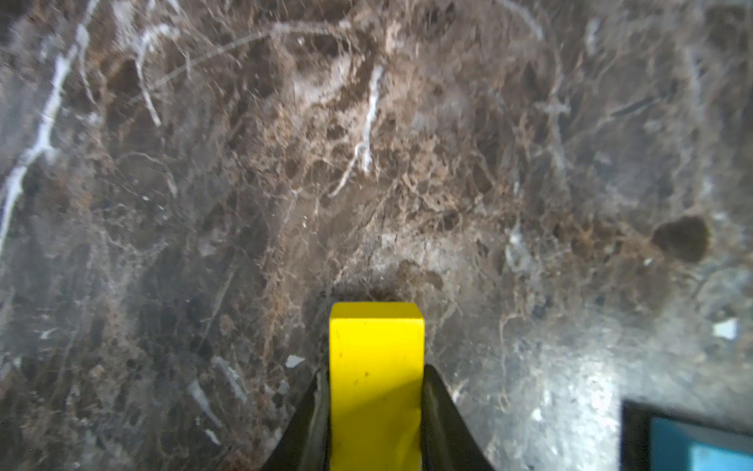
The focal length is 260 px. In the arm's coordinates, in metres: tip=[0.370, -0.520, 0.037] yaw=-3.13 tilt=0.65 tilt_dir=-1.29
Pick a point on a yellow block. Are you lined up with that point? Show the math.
Yellow block: at (375, 331)
Where the gripper would land if lowered vertically: (370, 377)
Offset right in the image: about 0.004 m
Offset up in the image: about 0.018 m
Image right, in the arm's axes = (cos(yaw), sin(yaw)) = (cos(-3.13), sin(-3.13)) = (-1.000, -0.012)
Image up, in the arm's axes = (-sin(yaw), cos(yaw)) = (0.012, -1.000)
Move = offset right * image right + offset up * image up = 0.004 * (-1.000, -0.012) + 0.018 * (0.012, -1.000) = (-0.004, -0.018) m
Target = tip + move = (0.370, -0.520) + (-0.004, -0.018) = (0.366, -0.538) m
Length of the move = sqrt((-0.004)^2 + (-0.018)^2) = 0.018 m
Lined up (within 0.02 m)? 0.018 < 0.02, so yes
